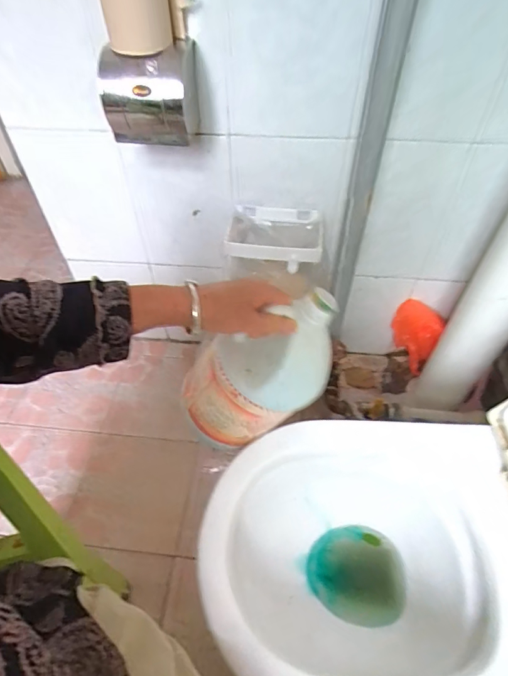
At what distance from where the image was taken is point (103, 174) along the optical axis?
0.79 m

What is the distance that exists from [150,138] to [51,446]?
2.404ft

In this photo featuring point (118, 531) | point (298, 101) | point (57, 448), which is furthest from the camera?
point (57, 448)

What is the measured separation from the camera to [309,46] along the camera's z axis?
0.57m

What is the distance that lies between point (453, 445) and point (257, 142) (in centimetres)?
59.0

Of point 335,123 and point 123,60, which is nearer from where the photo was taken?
point 123,60

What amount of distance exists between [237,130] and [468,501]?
2.323ft

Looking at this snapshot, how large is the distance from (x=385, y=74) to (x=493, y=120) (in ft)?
0.72

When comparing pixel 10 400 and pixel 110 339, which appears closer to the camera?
pixel 110 339

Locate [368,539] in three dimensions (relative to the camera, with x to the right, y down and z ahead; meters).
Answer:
(0.182, 0.322, 0.638)

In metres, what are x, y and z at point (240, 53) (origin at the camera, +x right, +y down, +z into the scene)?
(-0.020, -0.437, 0.601)

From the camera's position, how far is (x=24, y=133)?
0.74 metres

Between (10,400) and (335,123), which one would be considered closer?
(335,123)

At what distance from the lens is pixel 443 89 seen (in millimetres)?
604

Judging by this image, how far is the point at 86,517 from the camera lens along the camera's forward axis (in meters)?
0.84

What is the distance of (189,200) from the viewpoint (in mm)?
801

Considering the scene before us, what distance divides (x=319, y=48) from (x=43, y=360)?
0.57 meters

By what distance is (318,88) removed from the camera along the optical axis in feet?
2.01

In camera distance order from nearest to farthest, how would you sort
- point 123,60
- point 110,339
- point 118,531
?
point 110,339 → point 123,60 → point 118,531

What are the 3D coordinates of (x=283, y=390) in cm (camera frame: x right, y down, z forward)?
(3.5, 6.2, 46.9)

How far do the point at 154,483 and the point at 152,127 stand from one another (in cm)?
71.4

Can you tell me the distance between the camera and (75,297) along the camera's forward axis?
0.38 m

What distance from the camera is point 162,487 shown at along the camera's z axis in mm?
885
